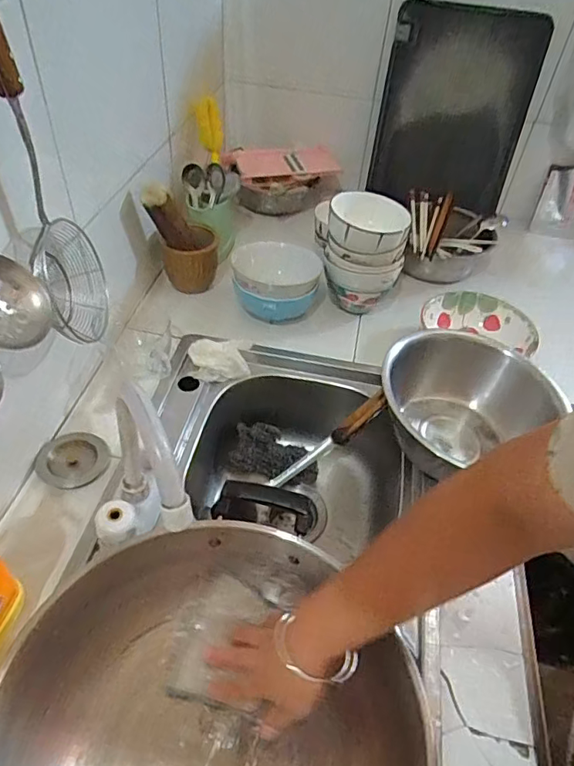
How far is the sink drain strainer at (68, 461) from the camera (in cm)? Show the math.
Edge pixels: (34, 461), (110, 461)
True size ≈ 9.5 cm
Size in pixels = 110 - 34 = 76 px
Focal length ≈ 530 px
Depth = focal length × true size / size in pixels = 530 × 9.5 / 76 = 66.2 cm
